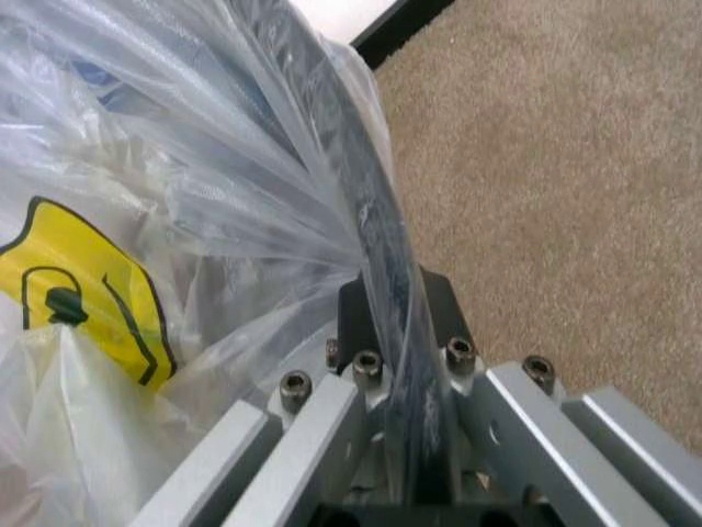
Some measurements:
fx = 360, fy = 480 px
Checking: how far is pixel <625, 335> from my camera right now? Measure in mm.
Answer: 315 mm
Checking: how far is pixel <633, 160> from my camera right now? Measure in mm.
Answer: 351 mm
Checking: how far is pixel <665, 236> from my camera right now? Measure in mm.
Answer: 323 mm
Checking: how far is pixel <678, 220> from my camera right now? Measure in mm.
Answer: 322 mm
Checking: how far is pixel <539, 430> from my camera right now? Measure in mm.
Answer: 67 mm
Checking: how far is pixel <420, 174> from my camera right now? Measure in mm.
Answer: 443 mm
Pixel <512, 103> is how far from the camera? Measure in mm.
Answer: 420 mm
